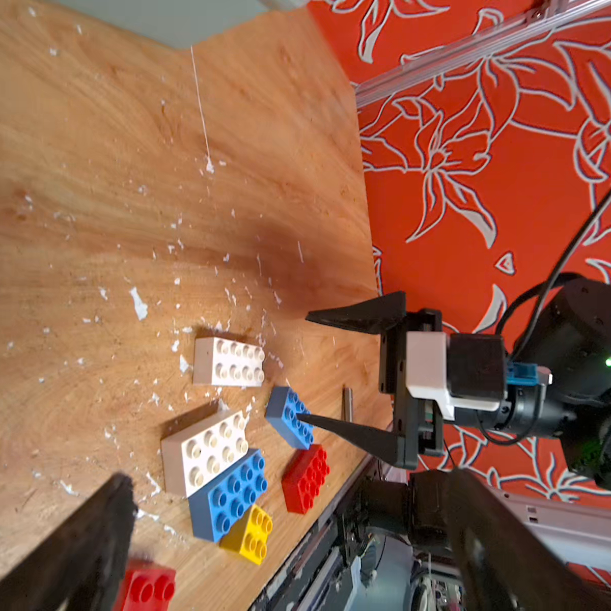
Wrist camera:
**So how long's the blue brick at pixel column 226, row 497, in cm?**
6cm

**How long is the white lego brick at pixel column 205, row 448 physically, in cm?**
6cm

